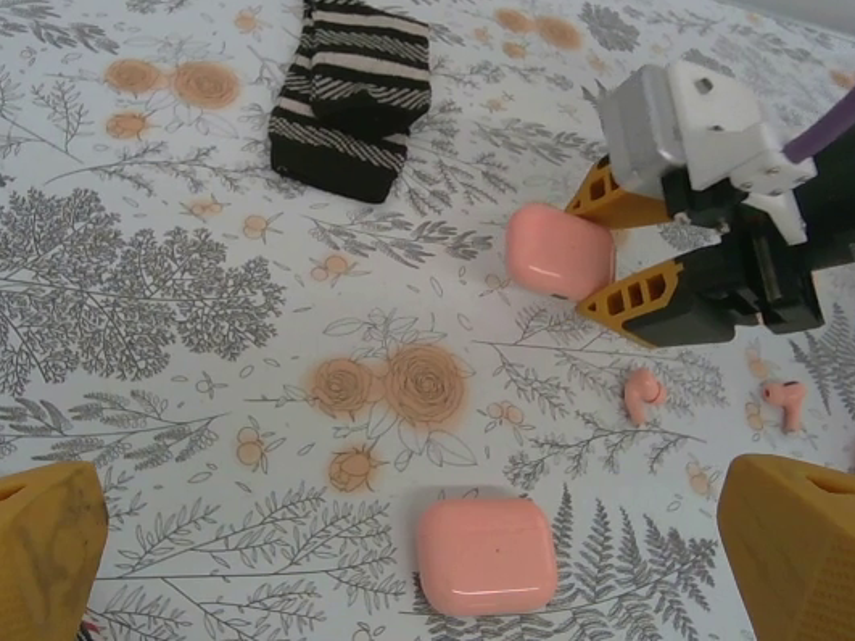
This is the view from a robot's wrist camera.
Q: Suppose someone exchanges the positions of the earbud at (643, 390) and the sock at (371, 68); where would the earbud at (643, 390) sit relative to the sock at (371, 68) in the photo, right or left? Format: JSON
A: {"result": "left"}
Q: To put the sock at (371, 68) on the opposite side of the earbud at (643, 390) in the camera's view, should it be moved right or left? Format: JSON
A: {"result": "right"}
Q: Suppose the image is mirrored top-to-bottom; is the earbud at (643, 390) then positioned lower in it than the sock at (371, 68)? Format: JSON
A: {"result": "no"}
